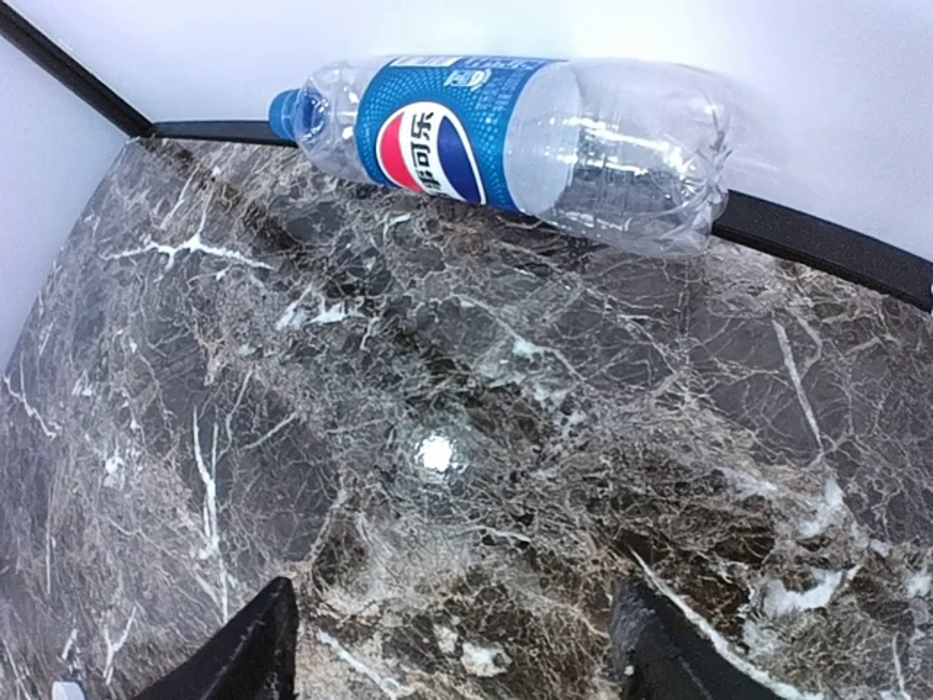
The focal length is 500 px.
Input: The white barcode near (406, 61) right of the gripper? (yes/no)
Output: No.
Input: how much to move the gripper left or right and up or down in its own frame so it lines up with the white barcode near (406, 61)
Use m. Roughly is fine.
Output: Left 0.02 metres / up 0.12 metres.
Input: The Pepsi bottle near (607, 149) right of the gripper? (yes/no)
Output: Yes.
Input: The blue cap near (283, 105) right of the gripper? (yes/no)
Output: No.
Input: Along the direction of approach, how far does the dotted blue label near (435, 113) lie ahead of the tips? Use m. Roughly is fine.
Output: Approximately 0.13 metres.
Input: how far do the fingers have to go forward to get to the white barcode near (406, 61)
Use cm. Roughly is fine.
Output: Approximately 16 centimetres.
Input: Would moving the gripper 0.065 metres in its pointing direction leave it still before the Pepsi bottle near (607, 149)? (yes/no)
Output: Yes.
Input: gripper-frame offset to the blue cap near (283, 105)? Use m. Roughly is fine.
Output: Left 0.09 metres / up 0.10 metres / forward 0.21 metres.
